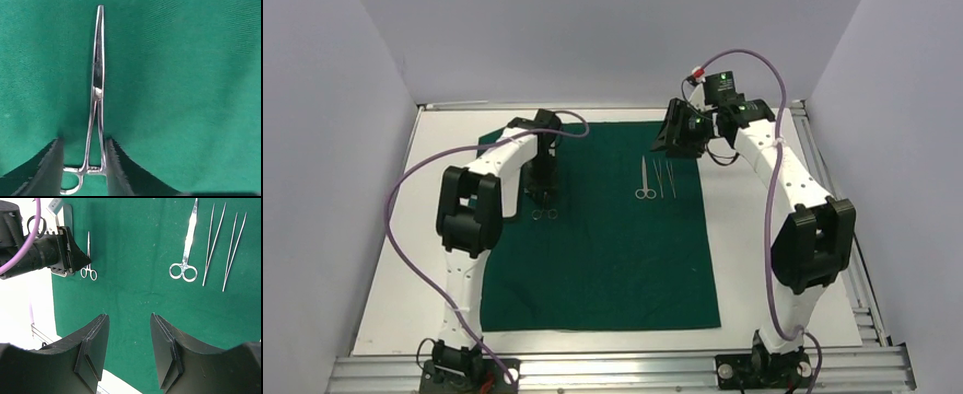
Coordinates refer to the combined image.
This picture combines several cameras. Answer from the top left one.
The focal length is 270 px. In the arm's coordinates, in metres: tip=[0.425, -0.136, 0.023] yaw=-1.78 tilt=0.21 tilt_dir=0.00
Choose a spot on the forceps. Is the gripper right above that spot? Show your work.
Forceps: at (95, 99)
Going straight down, the gripper lands at: (85, 141)
Error right in the image ≈ 0.006 m
Error up in the image ≈ 0.031 m
Image right, in the arm's axes = (cos(yaw), sin(yaw)) = (cos(-1.78), sin(-1.78)) = (-0.208, -0.978)
Image up, in the arm's axes = (-sin(yaw), cos(yaw)) = (0.978, -0.208)
Move = error right × image right + error up × image up = 0.006 × (-0.208, -0.978) + 0.031 × (0.978, -0.208) = (0.029, -0.012) m
New position = tip + move = (0.425, -0.136) + (0.029, -0.012) = (0.454, -0.148) m
Length of the move = √(0.029² + (-0.012)²) = 0.031 m
Lined up (within 0.02 m)? 0.031 ≥ 0.02, so no
